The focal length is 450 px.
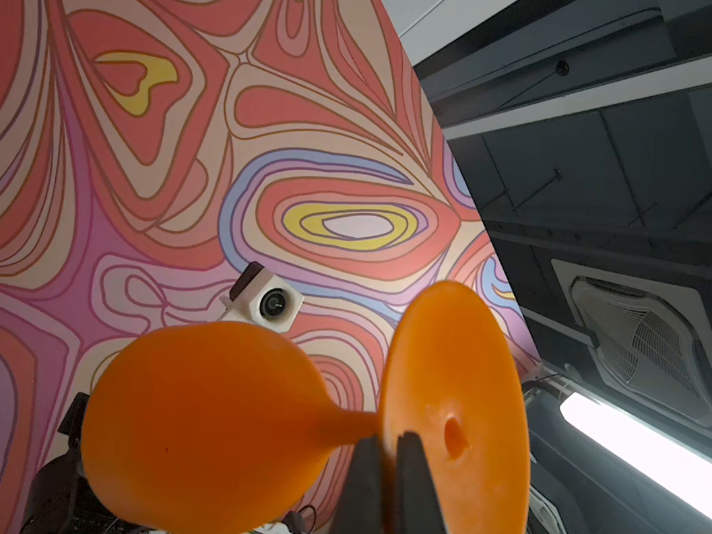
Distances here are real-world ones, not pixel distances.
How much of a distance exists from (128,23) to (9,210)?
0.295 m

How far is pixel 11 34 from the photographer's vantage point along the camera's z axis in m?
0.604

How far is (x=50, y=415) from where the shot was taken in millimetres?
691

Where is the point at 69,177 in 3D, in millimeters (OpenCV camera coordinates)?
(-404, -122, 648)

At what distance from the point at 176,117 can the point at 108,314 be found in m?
0.289

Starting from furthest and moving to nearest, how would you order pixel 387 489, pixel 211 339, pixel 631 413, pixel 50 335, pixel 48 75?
pixel 631 413
pixel 50 335
pixel 48 75
pixel 211 339
pixel 387 489

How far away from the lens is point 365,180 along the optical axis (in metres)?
0.763

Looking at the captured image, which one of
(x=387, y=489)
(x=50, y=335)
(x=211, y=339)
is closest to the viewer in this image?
(x=387, y=489)

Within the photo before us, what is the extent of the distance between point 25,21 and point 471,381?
762 mm

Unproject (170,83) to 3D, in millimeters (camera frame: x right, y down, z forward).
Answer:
(-277, -260, 662)

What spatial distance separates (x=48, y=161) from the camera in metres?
0.638

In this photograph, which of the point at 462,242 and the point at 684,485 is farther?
the point at 462,242

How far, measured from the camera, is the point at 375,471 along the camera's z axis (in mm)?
85

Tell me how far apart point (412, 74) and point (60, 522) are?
27.67 inches

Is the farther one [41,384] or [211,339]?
[41,384]

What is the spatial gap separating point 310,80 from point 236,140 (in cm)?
15.1

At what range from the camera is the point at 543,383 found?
91.0 centimetres

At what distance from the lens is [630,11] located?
2.004 meters

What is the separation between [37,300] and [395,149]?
57.6 centimetres

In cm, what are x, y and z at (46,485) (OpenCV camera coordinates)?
(-21.6, 14.1, 34.8)

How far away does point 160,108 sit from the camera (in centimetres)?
66.4

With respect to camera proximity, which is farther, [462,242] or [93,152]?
[462,242]

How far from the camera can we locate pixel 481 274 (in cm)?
85.4
